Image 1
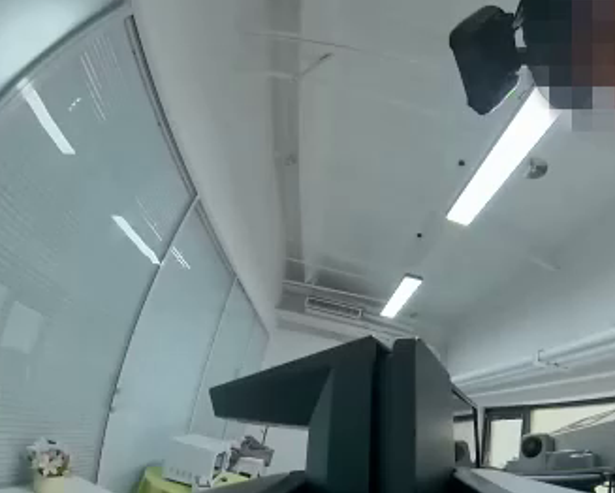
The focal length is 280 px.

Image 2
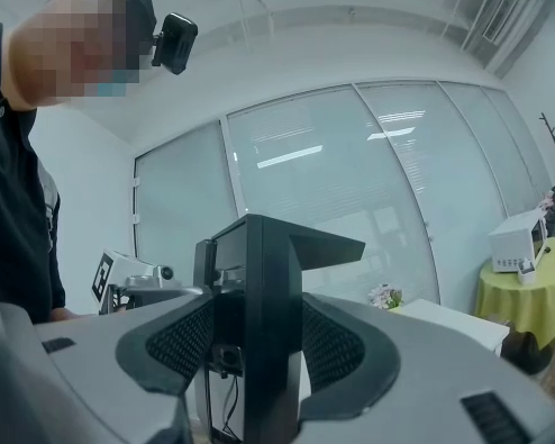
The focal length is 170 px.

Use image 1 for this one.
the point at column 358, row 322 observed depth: 425 centimeters
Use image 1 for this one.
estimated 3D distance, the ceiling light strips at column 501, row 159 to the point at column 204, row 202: 180 centimeters
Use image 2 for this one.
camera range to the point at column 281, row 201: 102 centimeters
